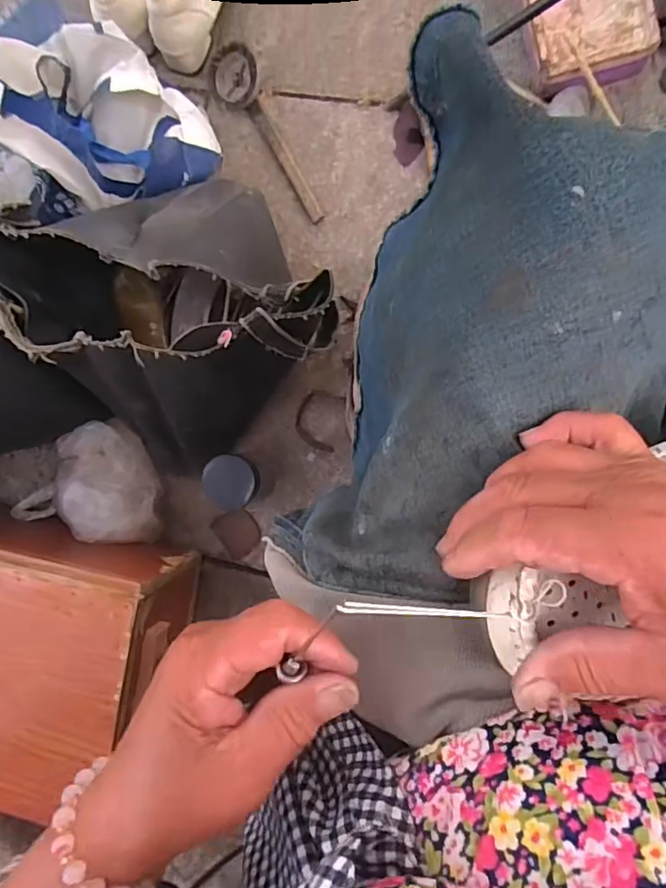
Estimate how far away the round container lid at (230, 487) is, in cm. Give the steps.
Endpoints: (200, 480), (259, 480)
Physical span ≈ 6.5 cm
Apparent span = 259 − 200 = 59 px
Focal length ≈ 560 px
Distance from the camera = focal length × physical span ÷ apparent span = 560 × 6.5 ÷ 59 = 61.7 cm
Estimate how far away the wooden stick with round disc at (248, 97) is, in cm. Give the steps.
Endpoints: (232, 42), (314, 225)
Physical span ≈ 24.4 cm
Apparent span = √((314 − 232)² + (225 − 42)²) = 201 px
Distance from the camera = focal length × physical span ÷ apparent span = 560 × 24.4 ÷ 201 = 68.0 cm
